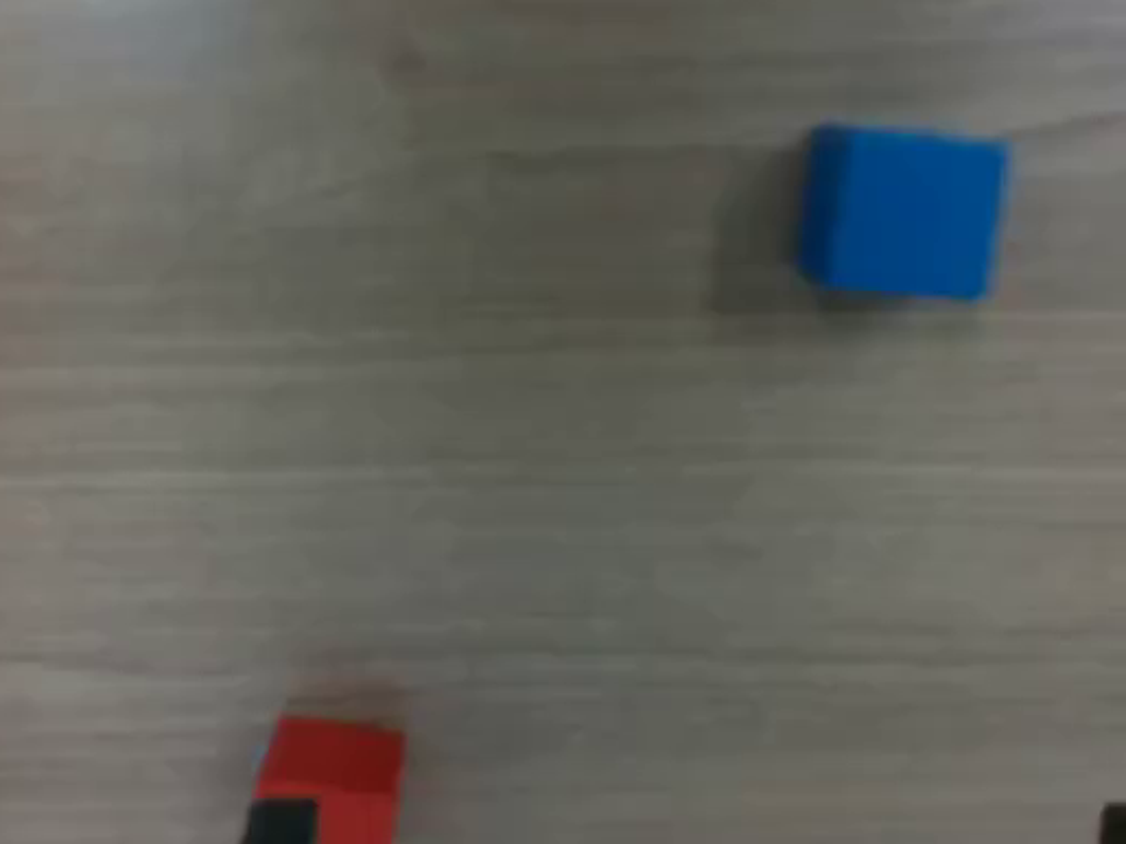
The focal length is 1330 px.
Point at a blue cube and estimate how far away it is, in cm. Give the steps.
Position in the image: (904, 206)
Endpoints: (806, 204), (997, 222)
Apparent size = √((997 - 806)² + (222 - 204)²) = 192 px
Real size ≈ 3.1 cm
Depth = focal length · real size / apparent size = 1330 · 3.1 / 192 = 21.5 cm
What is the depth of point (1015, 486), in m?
0.246
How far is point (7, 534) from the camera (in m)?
0.259
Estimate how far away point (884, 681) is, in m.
0.254
